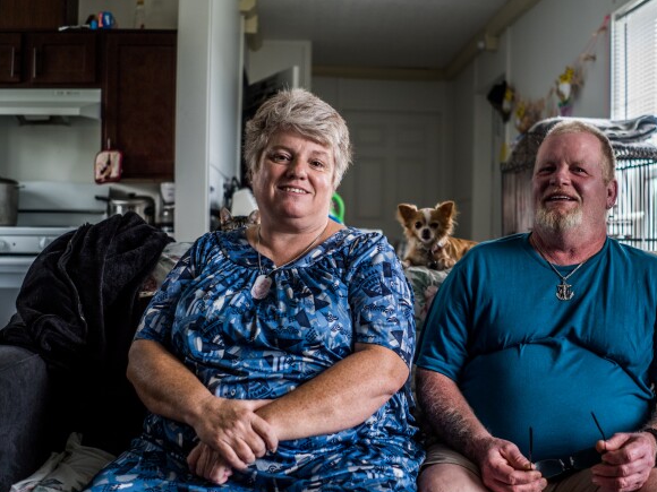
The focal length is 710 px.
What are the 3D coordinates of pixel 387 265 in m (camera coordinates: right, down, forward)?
(0.12, 0.04, 1.48)

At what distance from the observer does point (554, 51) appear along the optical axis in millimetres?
4867

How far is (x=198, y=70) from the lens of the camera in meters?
4.23

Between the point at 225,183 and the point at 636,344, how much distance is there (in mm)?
4105

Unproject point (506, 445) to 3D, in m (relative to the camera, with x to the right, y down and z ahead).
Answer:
(0.34, 0.38, 1.30)

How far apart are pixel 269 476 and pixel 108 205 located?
3.76 meters

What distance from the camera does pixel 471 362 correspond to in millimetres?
1557

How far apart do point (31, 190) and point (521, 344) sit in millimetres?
4202

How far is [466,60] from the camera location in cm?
690

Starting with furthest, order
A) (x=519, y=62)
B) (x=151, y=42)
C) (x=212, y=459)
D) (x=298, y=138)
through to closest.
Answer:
(x=519, y=62), (x=151, y=42), (x=298, y=138), (x=212, y=459)

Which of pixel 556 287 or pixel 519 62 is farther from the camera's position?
pixel 519 62

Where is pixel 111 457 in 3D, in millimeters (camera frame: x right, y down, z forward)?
(-499, 491, 1668)

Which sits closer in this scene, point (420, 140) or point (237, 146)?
point (237, 146)

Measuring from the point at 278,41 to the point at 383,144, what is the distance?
1.57 meters

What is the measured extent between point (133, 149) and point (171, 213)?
1.47 feet

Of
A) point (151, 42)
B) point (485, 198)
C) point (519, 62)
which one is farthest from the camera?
point (485, 198)

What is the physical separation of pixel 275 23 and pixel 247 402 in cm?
556

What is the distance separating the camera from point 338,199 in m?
3.50

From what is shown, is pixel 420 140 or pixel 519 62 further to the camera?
pixel 420 140

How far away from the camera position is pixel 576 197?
158cm

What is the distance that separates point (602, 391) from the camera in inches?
56.5

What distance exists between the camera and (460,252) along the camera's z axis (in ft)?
11.5

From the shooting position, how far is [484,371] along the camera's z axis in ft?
4.97
